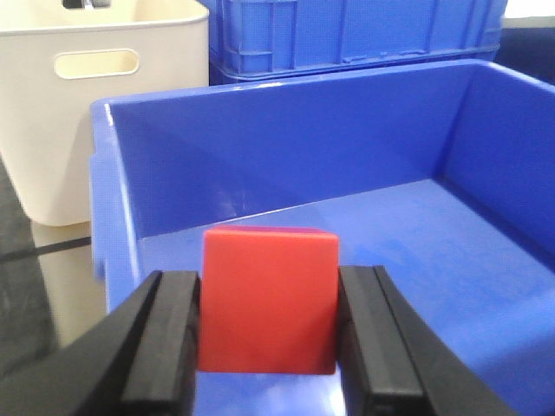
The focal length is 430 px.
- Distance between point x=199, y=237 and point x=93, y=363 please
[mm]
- 430 millimetres
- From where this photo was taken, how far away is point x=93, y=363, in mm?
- 69 millimetres
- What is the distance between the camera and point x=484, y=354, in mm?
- 210 millimetres
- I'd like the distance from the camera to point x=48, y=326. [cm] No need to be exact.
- 40 centimetres
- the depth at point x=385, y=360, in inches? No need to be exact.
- 3 inches
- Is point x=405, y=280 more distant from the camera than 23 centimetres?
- yes
